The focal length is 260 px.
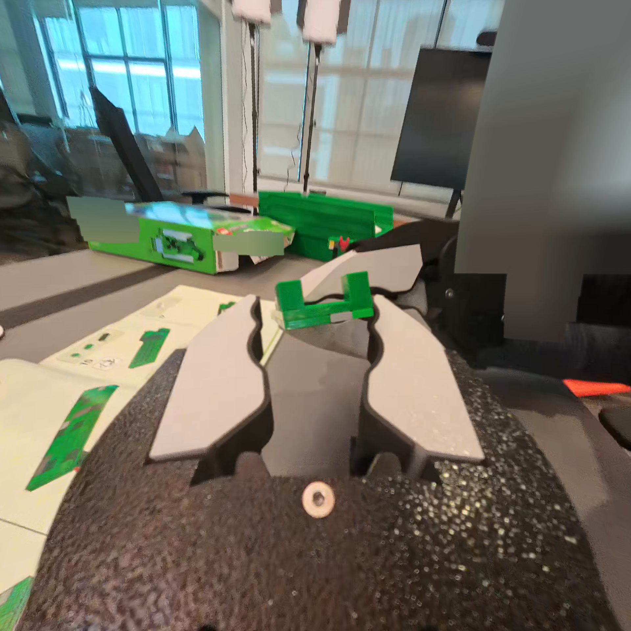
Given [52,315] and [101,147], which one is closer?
[52,315]

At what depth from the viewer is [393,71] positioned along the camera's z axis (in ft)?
10.88

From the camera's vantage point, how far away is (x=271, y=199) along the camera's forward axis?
0.60 metres

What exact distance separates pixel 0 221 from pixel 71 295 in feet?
9.36

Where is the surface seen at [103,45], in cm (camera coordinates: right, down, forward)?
(-315.6, -400.6, 393.3)

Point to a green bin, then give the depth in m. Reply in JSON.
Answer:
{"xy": [324, 218], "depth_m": 0.566}

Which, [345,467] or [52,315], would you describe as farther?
[52,315]

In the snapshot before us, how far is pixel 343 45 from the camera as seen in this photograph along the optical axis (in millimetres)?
3334

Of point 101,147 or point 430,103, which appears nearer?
point 430,103

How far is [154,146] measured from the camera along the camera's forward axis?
140.50 inches

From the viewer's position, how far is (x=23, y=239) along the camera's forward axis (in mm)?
2284

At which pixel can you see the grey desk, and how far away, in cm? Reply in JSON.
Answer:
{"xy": [81, 273], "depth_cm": 40.0}

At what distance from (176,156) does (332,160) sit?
2189mm

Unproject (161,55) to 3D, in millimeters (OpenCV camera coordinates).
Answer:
(-2208, -3726, 3796)

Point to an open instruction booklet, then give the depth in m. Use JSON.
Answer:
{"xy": [102, 344], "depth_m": 0.253}

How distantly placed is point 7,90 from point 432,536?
20.874ft

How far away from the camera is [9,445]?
151 millimetres

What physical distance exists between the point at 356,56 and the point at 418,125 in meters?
1.93

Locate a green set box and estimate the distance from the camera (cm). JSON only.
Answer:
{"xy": [184, 240], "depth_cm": 43.8}

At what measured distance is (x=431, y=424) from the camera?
0.222ft

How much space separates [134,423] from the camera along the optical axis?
0.07 meters
